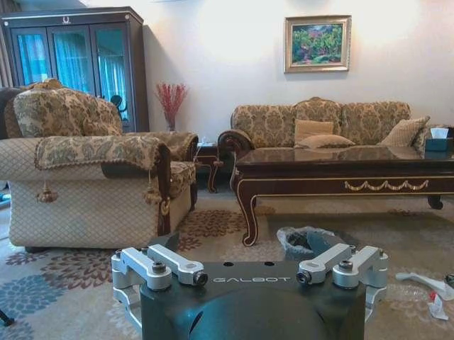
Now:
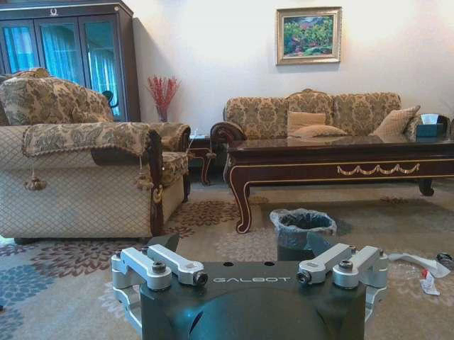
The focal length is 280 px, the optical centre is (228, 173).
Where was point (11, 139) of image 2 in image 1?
[24, 152]
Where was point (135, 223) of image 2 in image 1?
[142, 235]
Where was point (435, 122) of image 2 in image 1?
[445, 137]
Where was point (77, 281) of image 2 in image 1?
[86, 294]
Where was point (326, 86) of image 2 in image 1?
[334, 95]
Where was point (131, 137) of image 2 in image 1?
[140, 151]
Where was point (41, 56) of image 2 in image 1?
[53, 62]
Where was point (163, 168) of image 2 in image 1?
[171, 180]
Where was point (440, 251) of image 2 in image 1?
[449, 271]
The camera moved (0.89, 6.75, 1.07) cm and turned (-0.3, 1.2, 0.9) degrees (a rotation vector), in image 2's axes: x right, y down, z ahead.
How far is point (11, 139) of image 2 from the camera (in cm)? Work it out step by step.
Same point in image 1: (24, 152)
Lens distortion: small
With the camera's turn undone = (24, 152) rotated by (0.3, -1.2, -0.9) degrees = (14, 153)
Disparity in y = 153 - 139 = 14 px
Pixels from centre = 153 - 173 = -20 px
Depth = (focal length * move down - pixels from centre * move ahead) / disparity = (280 * 6.75 - (-20) * 1.07) / 14 = (1890 - (-21.4)) / 14 = 1911.4 / 14 = 136.5 cm
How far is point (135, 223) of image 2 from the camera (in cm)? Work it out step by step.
Same point in image 1: (142, 235)
Lens distortion: small
With the camera's turn undone = (142, 235) rotated by (0.3, -1.2, -0.9) degrees = (137, 235)
Disparity in y = 235 - 223 = 12 px
Pixels from centre = 235 - 173 = 62 px
Depth = (focal length * move down - pixels from centre * move ahead) / disparity = (280 * 6.75 - 62 * 1.07) / 12 = (1890 - 66.34) / 12 = 1823.66 / 12 = 152.0 cm
